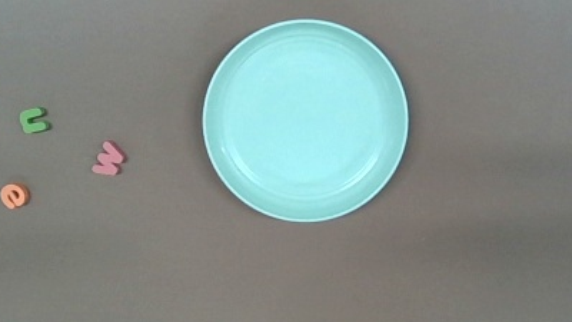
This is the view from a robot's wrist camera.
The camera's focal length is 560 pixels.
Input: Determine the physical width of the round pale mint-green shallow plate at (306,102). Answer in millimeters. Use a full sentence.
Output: Measured across, the round pale mint-green shallow plate at (306,102) comes to 198 mm.
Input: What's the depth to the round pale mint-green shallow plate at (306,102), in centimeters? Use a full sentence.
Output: The distance from the camera to the round pale mint-green shallow plate at (306,102) is 55.3 cm.
